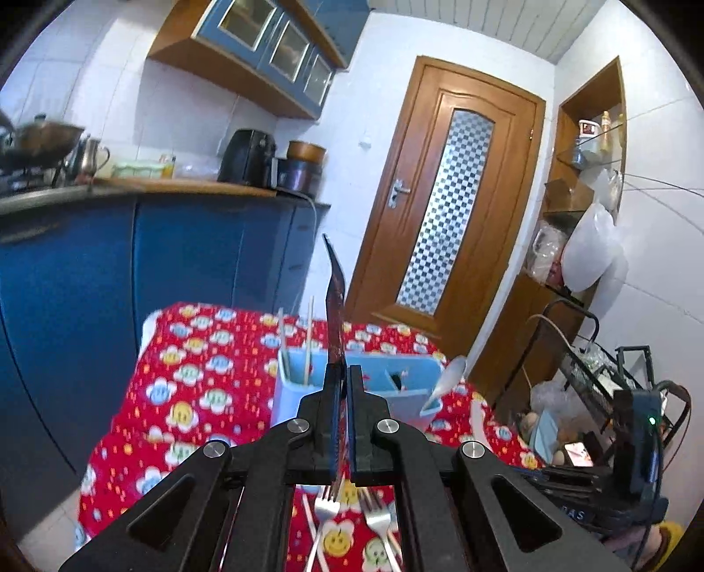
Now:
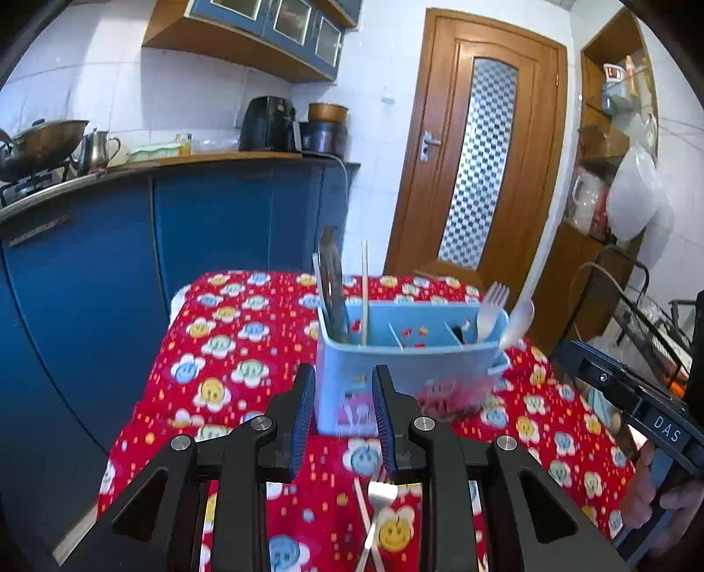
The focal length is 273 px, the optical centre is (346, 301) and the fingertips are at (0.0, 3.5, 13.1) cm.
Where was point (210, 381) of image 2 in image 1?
[181, 404]
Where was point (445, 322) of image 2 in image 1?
[385, 369]
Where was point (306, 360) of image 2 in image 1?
[265, 393]
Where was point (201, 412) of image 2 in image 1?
[172, 430]
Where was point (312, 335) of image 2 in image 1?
[271, 372]
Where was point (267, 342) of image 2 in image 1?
[231, 374]
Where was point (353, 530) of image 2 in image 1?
[302, 537]
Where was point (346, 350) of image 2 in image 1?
[299, 390]
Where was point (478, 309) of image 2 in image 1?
[416, 361]
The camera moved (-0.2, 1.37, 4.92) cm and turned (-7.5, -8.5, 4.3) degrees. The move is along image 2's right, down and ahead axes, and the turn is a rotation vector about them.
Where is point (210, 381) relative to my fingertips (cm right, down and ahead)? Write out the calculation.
In image 1: (181, 404)
Lens distortion: too large to triangulate
Depth ≈ 25.4 cm
Right of the camera ≈ -14.3 cm
Down from the camera ≈ 8.4 cm
From the fingertips = (right, down, depth) - fingertips = (-14.3, 8.4, 25.4) - (0.0, 3.5, 13.1) = (-14.3, 4.9, 12.3) cm
Would the fingertips close on that exact spot? no
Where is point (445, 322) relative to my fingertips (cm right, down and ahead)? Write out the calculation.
In image 1: (385, 369)
Lens distortion: too large to triangulate
Depth ≈ 25.8 cm
Right of the camera ≈ 9.8 cm
Down from the camera ≈ 2.1 cm
From the fingertips = (right, down, depth) - fingertips = (9.8, 2.1, 25.8) - (0.0, 3.5, 13.1) = (9.8, -1.4, 12.7) cm
Would the fingertips close on that exact spot? no
